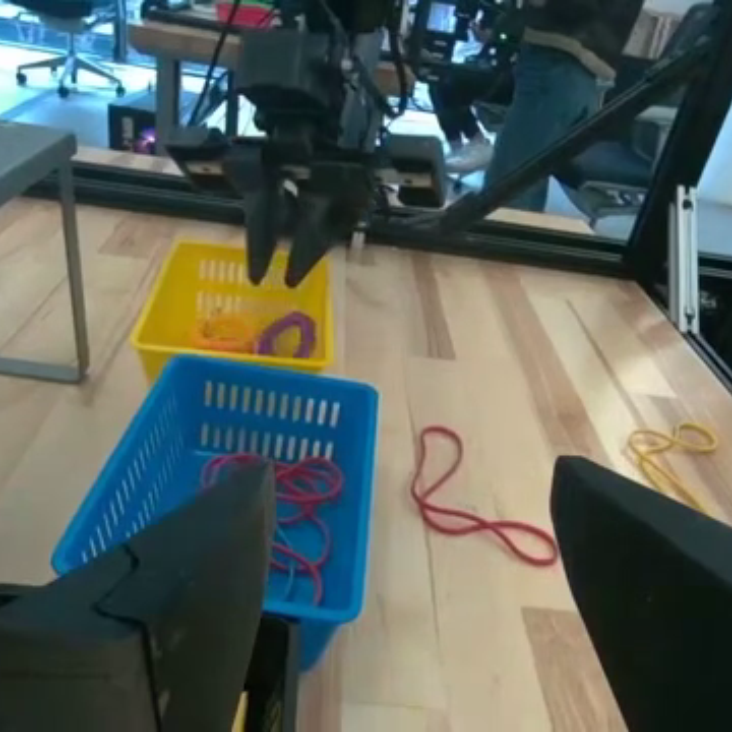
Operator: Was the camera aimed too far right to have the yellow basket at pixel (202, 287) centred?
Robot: yes
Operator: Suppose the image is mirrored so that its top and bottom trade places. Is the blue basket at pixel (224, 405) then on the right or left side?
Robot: left
